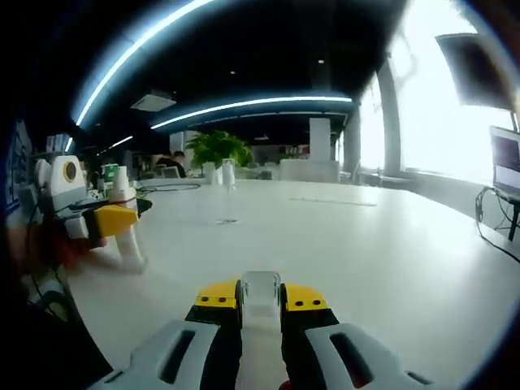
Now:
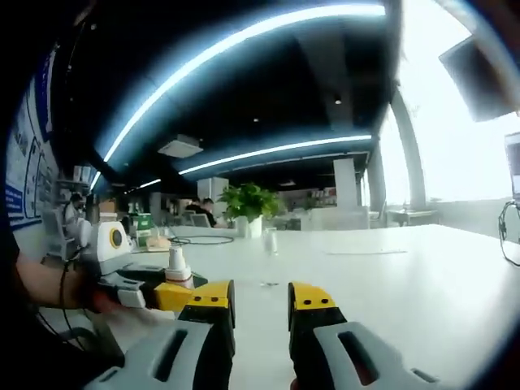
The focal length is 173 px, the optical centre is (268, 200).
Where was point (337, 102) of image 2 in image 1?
[320, 62]
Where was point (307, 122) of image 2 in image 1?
[286, 78]
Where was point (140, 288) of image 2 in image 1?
[83, 214]
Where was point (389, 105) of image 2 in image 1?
[375, 73]
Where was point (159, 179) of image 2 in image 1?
[131, 136]
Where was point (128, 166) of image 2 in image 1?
[100, 126]
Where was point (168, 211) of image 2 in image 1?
[140, 169]
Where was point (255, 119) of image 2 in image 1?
[232, 72]
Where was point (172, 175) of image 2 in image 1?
[144, 130]
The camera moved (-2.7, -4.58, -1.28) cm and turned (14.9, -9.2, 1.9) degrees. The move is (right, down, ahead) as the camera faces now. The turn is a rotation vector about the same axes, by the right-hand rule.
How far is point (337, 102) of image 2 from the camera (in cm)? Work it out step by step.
Same point in image 1: (320, 62)
Lens distortion: too large to triangulate
Depth: about 257.1 cm
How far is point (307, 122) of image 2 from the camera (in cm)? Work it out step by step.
Same point in image 1: (286, 78)
Lens distortion: too large to triangulate
Depth: about 327.3 cm
